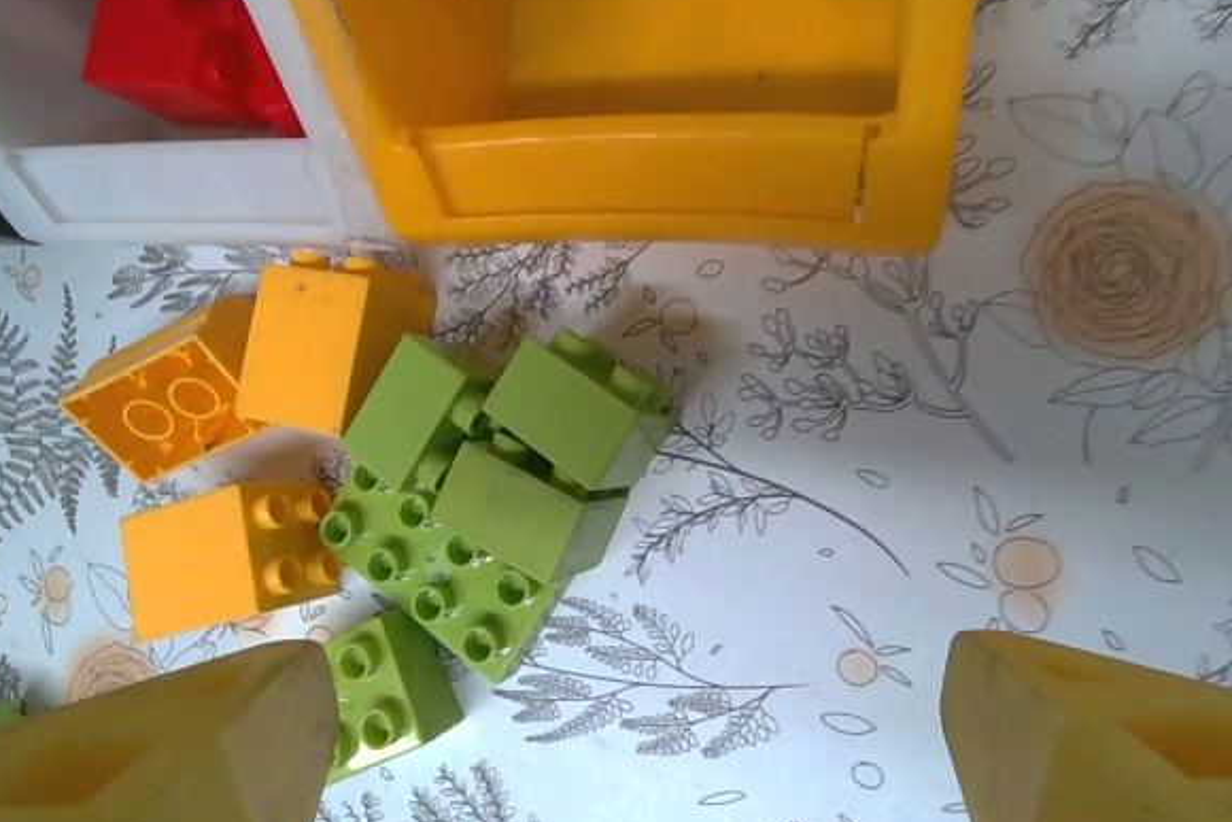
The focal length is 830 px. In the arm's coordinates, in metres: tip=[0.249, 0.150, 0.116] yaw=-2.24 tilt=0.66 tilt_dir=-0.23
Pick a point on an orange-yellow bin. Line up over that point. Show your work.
Orange-yellow bin: at (687, 168)
Where the gripper would land: (775, 577)
Error right in the image ≈ -0.007 m
Error up in the image ≈ 0.081 m
Image right, in the arm's axes = (cos(yaw), sin(yaw)) = (cos(-2.24), sin(-2.24)) = (-0.620, -0.784)
Image up, in the arm's axes = (-sin(yaw), cos(yaw)) = (0.784, -0.620)
Move = error right · image right + error up · image up = -0.007 · (-0.620, -0.784) + 0.081 · (0.784, -0.620) = (0.068, -0.045) m
Goal = tip + move = (0.249, 0.150) + (0.068, -0.045) = (0.317, 0.105) m
Length of the move = √(0.068² + (-0.045)²) = 0.082 m
Lined up already (within 0.02 m)? 0.082 ≥ 0.02, so no
